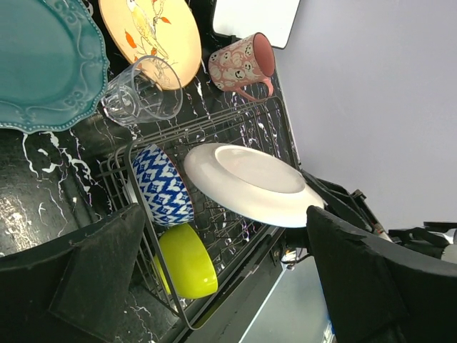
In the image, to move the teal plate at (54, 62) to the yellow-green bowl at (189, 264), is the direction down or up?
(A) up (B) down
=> (B) down
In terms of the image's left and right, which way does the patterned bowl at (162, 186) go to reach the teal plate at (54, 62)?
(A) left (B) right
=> (A) left
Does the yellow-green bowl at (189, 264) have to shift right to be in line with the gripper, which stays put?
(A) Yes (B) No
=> (A) Yes
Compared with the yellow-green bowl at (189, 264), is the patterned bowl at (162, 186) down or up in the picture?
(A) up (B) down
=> (A) up
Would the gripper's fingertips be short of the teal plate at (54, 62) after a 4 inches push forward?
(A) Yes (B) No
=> (A) Yes
